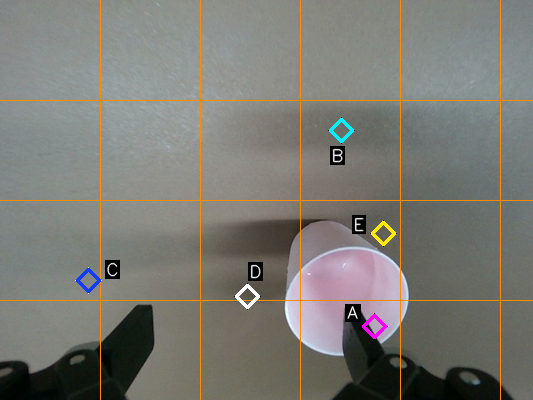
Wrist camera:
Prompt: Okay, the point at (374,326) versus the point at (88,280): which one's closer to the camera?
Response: The point at (374,326).

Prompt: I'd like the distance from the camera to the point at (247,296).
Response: 292 mm.

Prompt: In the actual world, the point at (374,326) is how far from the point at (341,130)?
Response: 148 mm.

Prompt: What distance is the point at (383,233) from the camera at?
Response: 279 mm.

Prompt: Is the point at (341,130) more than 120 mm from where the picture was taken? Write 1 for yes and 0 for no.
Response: 1

